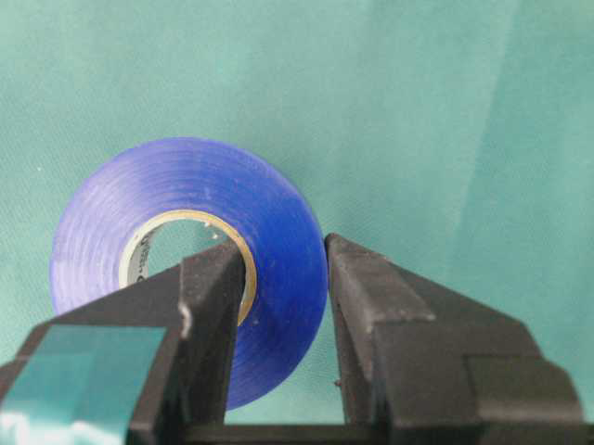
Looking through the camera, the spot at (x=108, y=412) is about 7.8 centimeters away.
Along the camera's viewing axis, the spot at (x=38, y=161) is 21.7 centimeters out.
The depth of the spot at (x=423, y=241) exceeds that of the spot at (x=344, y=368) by 10.2 centimeters.
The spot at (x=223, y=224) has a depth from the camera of 14.3 centimeters.
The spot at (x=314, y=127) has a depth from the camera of 22.6 centimeters.
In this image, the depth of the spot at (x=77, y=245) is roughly 14.3 centimeters.
